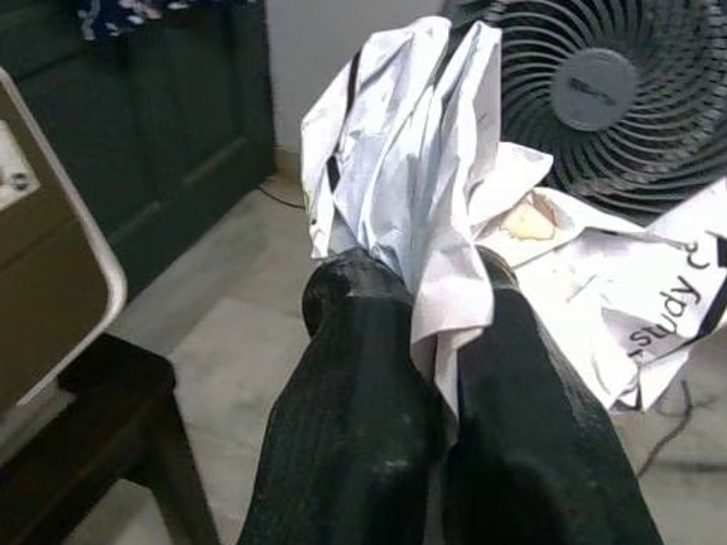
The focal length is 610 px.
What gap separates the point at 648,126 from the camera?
0.44 m

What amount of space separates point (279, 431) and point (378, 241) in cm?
4.2

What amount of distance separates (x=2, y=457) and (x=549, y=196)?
47.4cm

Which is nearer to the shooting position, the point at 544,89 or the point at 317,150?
the point at 317,150

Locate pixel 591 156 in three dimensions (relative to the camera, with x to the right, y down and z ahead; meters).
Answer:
(0.176, -0.090, 0.469)

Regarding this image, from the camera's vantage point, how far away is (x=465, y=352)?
0.06 metres

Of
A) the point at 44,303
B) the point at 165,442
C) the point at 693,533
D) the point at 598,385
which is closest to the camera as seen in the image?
the point at 598,385

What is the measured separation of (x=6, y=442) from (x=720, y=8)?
588 mm

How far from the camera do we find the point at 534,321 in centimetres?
6.7

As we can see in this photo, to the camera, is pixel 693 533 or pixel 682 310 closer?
pixel 682 310

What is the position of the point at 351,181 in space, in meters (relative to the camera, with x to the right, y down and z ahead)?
(-0.002, -0.016, 0.107)

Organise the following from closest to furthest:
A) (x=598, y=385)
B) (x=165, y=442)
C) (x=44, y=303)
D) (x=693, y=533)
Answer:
1. (x=598, y=385)
2. (x=44, y=303)
3. (x=165, y=442)
4. (x=693, y=533)

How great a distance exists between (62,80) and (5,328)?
0.68 m

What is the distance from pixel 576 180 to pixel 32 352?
420 mm

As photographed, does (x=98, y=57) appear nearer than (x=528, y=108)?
No

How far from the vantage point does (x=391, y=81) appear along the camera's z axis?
109mm

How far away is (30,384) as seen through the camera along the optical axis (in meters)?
0.42

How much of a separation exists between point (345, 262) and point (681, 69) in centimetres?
42.6

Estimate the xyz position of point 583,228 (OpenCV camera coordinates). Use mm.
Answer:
(39, -8, 109)

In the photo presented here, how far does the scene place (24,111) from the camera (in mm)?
405

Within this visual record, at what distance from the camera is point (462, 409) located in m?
0.06

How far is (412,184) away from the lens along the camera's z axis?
0.318 ft

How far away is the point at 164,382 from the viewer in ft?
1.80
